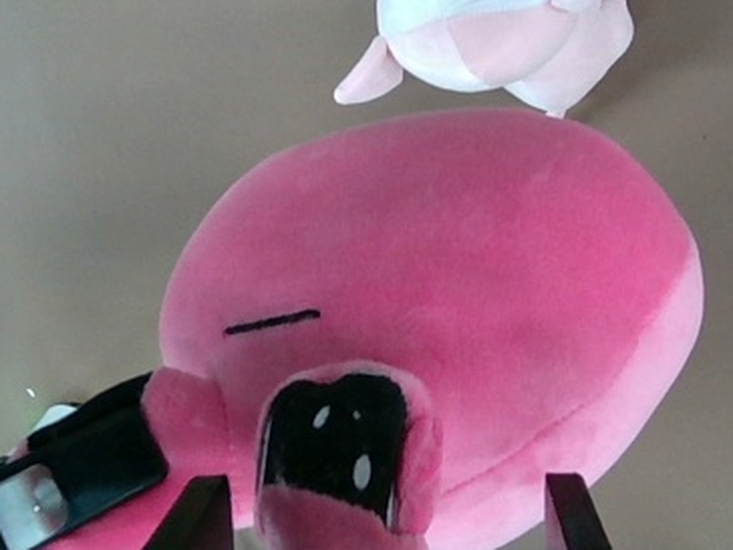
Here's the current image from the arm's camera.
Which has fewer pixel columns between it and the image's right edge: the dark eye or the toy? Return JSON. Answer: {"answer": "the toy"}
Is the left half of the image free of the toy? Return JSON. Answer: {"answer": "yes"}
